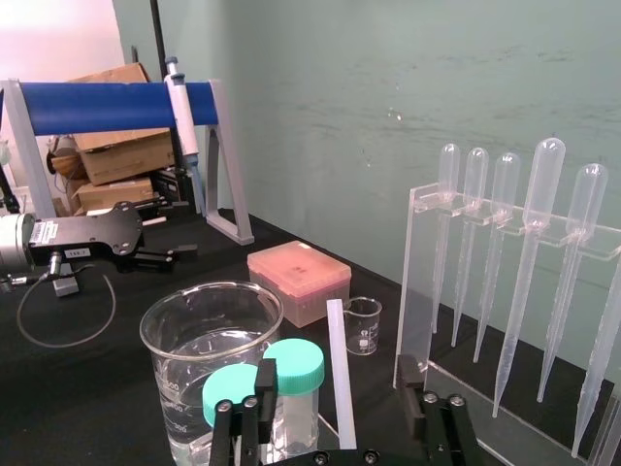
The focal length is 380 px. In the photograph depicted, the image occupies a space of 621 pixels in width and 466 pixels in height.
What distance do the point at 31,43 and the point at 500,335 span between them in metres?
2.589

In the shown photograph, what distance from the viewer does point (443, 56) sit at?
0.680 meters

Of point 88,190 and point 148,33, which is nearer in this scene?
point 88,190

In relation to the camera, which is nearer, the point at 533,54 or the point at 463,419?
the point at 463,419

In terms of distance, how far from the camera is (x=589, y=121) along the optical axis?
53.4cm

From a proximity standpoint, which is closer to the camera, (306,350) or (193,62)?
(306,350)

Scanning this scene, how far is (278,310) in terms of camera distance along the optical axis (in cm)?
26.7

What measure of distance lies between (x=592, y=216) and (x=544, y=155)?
0.136 ft

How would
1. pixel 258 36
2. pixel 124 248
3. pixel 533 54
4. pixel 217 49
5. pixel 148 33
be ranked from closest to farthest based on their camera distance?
1. pixel 124 248
2. pixel 533 54
3. pixel 258 36
4. pixel 217 49
5. pixel 148 33

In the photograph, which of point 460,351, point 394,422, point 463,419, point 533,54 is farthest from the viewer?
point 533,54

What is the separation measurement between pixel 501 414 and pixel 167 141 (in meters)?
1.738

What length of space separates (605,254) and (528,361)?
225 millimetres

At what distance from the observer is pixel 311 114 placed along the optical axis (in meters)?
1.010

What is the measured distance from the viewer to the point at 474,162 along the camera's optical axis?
0.253 meters

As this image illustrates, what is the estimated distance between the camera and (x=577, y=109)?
0.540m

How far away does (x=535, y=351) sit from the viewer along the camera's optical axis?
39.6 cm

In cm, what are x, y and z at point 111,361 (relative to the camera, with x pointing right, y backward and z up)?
(-21.1, -39.4, -12.7)

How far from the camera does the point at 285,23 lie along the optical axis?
3.291ft

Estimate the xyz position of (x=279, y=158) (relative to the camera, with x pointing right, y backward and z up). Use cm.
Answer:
(-10.7, -118.9, 25.0)

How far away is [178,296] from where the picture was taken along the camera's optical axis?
0.287 metres

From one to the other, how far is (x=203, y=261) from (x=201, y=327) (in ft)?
1.101

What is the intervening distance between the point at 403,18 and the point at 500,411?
696 millimetres

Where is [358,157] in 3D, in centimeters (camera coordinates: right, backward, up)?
(10.6, -91.5, 19.5)
